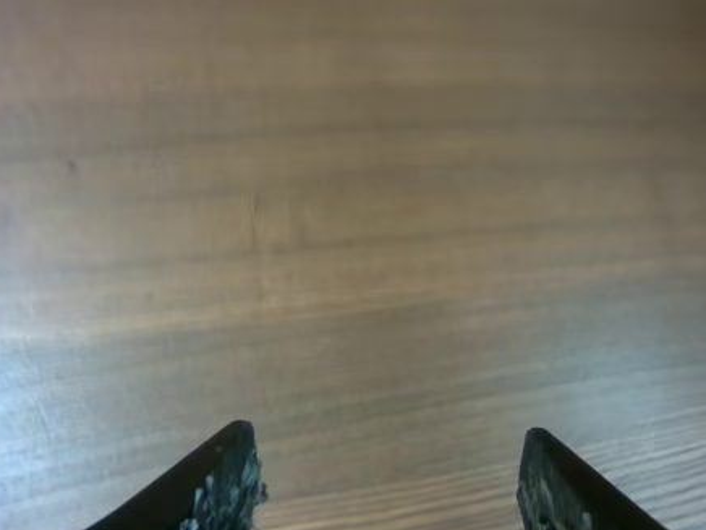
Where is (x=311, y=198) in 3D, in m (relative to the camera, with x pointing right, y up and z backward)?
(-0.032, 0.052, -0.420)

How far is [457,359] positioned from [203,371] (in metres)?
0.183

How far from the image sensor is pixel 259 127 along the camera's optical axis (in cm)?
43.4

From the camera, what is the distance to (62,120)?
0.410 meters

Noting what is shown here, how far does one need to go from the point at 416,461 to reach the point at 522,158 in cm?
27.8

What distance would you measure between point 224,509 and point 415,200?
0.372m

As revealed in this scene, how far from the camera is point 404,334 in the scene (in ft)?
1.293

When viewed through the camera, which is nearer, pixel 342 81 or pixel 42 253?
pixel 42 253

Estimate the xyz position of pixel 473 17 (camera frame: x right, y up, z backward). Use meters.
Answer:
(0.120, 0.247, -0.514)

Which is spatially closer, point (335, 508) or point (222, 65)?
point (335, 508)

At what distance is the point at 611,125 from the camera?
497 millimetres

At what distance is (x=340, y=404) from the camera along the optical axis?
0.370 metres

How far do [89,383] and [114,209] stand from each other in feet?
0.403

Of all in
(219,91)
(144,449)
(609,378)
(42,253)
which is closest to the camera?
(144,449)

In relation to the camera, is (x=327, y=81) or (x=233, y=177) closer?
(x=233, y=177)

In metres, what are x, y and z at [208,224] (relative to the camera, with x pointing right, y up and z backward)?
(-0.107, 0.030, -0.400)

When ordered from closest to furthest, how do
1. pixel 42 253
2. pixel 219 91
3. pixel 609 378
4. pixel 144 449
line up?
pixel 144 449, pixel 42 253, pixel 609 378, pixel 219 91

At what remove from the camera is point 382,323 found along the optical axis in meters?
0.394

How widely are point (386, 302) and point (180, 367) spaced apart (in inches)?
5.96

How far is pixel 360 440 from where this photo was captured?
0.364 metres

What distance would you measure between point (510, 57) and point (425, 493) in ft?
1.324

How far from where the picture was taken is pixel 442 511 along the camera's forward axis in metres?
0.356

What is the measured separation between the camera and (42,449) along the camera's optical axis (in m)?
0.335
